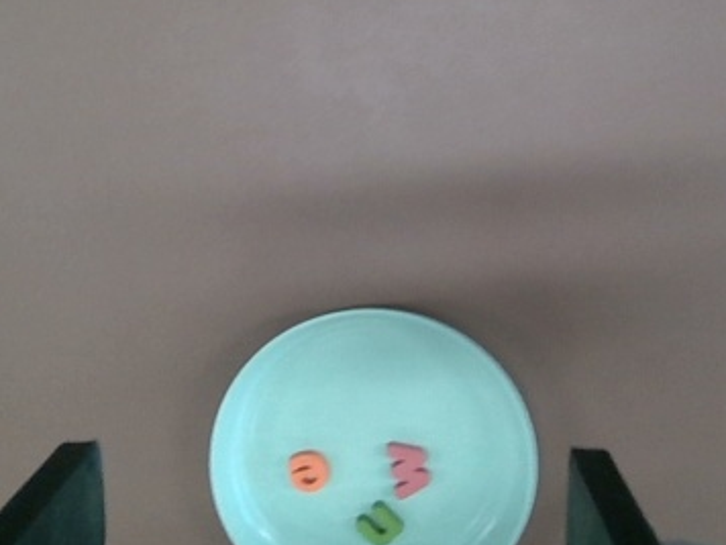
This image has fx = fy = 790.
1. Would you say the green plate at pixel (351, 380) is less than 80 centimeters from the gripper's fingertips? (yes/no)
yes
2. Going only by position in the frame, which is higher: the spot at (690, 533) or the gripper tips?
the gripper tips
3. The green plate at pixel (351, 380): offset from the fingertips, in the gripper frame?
left 1.3 centimeters; down 10.6 centimeters; forward 32.1 centimeters
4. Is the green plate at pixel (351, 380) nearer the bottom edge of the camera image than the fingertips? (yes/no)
no
